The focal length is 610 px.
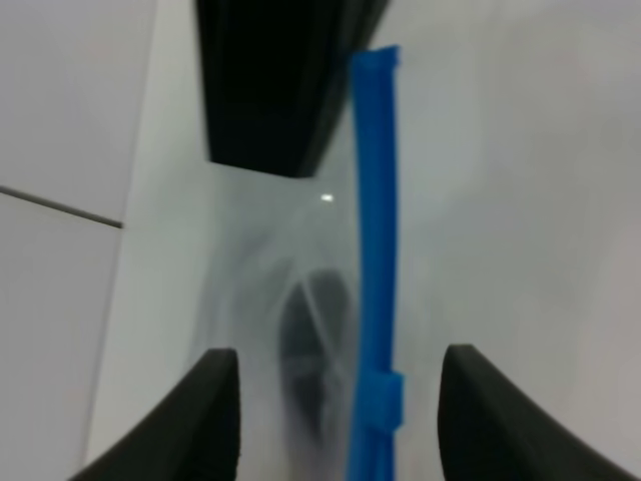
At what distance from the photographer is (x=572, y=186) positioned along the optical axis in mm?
199

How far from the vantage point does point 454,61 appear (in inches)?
9.28

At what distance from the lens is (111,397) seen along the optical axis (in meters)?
0.363

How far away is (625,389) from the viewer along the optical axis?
0.179 meters

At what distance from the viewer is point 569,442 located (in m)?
0.086

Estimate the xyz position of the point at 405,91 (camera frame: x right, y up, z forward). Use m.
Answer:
(0.032, 0.062, 0.248)

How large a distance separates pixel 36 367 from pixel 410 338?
28.0cm

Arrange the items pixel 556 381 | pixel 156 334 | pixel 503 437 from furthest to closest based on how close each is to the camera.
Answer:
pixel 156 334
pixel 556 381
pixel 503 437

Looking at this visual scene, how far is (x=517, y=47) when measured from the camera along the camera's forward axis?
22.0 centimetres

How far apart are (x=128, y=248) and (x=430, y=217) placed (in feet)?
0.718

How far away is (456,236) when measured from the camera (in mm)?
222

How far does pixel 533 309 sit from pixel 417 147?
7.8cm

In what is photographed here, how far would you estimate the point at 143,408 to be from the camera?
0.340m

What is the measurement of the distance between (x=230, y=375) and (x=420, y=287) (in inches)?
5.03

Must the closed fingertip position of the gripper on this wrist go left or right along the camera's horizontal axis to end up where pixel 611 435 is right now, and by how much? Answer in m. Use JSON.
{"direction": "right", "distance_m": 0.080}

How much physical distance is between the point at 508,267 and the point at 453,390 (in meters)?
0.106

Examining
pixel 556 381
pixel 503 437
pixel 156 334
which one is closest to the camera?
pixel 503 437

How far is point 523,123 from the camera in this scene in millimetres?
214

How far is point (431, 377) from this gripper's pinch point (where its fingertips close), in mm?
103

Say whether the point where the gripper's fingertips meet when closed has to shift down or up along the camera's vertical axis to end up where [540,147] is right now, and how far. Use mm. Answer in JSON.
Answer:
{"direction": "up", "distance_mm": 63}

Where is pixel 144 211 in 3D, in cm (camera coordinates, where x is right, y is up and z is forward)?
(-11.1, 2.0, 37.2)

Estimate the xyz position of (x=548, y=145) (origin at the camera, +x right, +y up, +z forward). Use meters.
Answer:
(0.075, 0.033, 0.207)

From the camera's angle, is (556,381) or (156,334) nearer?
(556,381)

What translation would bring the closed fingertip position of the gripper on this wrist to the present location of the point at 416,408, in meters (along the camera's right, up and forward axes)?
(0.029, -0.029, 0.098)

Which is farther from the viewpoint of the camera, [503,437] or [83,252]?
[83,252]

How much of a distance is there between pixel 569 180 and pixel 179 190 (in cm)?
22.4

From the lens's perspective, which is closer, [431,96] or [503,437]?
[503,437]
